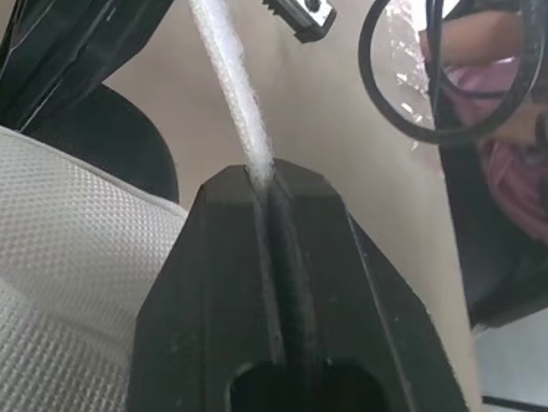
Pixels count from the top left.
If you measured from the camera, would the pink sleeve seen at 517,187 or the point at 426,172 be closer?
A: the pink sleeve seen at 517,187 B: the point at 426,172
B
depth from camera for the point at 91,239
A: 101mm B: 53mm C: 27mm D: 14mm
A
What's the as-the-crow-flies distance from the pink sleeve seen at 517,187 to the point at 428,196?
A: 450mm B: 657mm
B
Please report the distance between the lens and the point at 137,384.
A: 120mm B: 56mm C: 255mm D: 544mm
B
The point at 322,253 or the point at 303,130: which one is nearer the camera?
A: the point at 322,253 B: the point at 303,130
A
